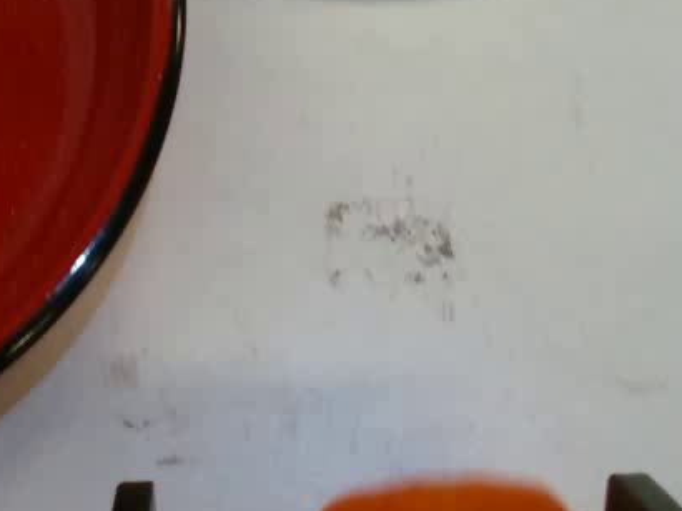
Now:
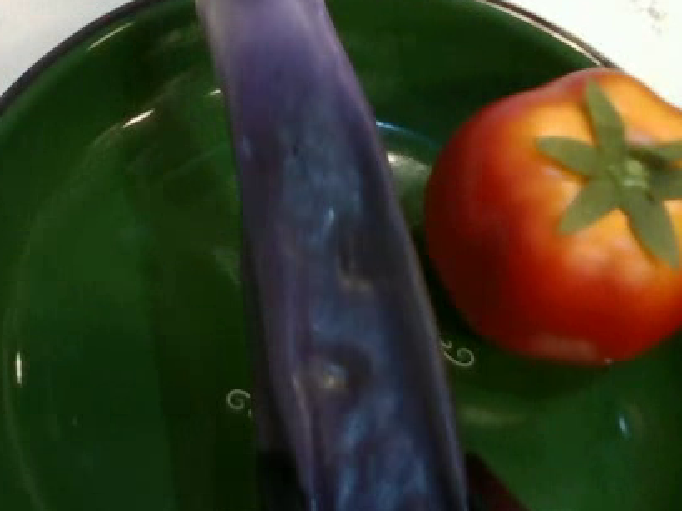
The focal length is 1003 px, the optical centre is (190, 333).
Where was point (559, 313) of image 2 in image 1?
out of view
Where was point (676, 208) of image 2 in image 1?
out of view
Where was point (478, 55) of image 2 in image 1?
out of view
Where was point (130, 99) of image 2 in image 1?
out of view
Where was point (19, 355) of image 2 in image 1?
out of view
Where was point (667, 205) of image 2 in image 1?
out of view
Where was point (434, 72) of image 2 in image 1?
out of view
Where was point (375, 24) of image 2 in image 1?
out of view
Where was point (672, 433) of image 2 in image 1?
out of view
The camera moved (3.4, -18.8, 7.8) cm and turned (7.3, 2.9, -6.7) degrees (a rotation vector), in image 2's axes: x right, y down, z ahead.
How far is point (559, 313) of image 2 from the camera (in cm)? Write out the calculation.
Match in image 1: out of view, so can't triangulate
Depth ≈ 23.9 cm
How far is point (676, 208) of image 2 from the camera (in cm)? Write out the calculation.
Match in image 1: out of view, so can't triangulate
Depth ≈ 23.3 cm
